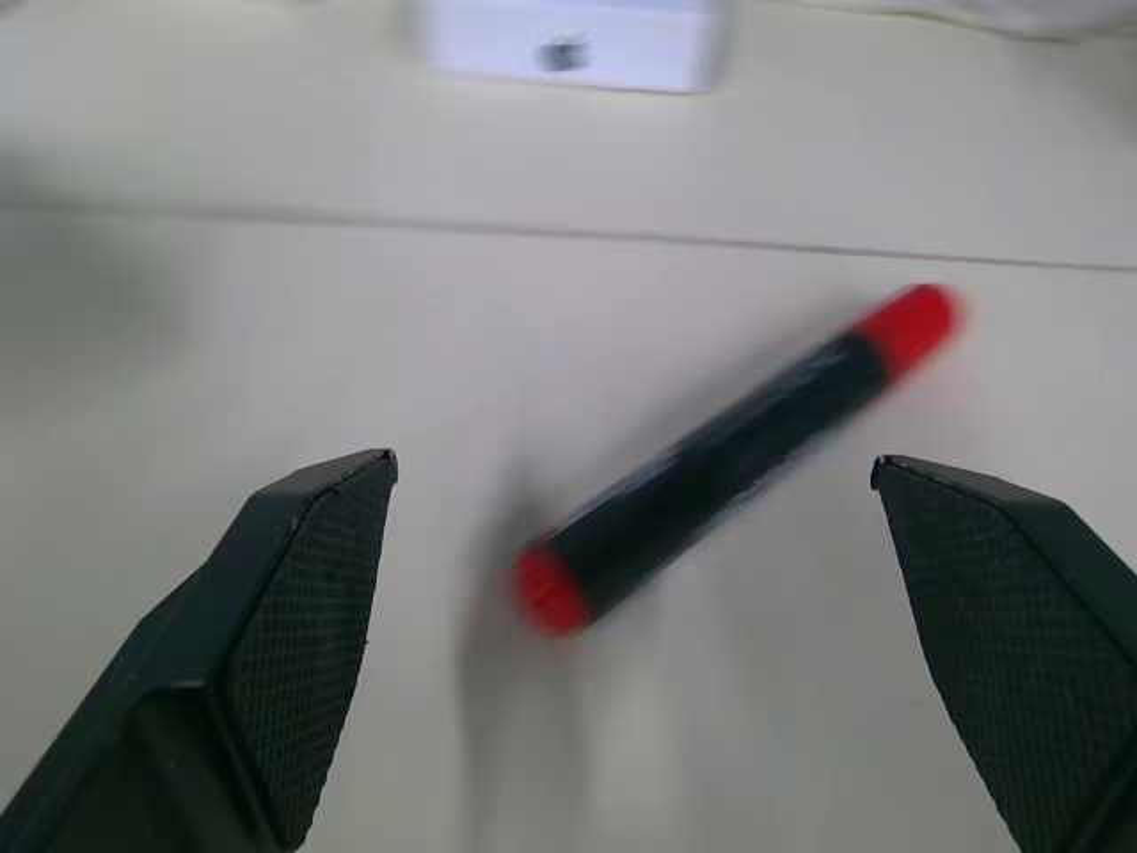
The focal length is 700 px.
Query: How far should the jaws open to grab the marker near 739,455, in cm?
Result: around 1.8 cm
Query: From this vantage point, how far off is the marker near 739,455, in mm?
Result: around 143 mm
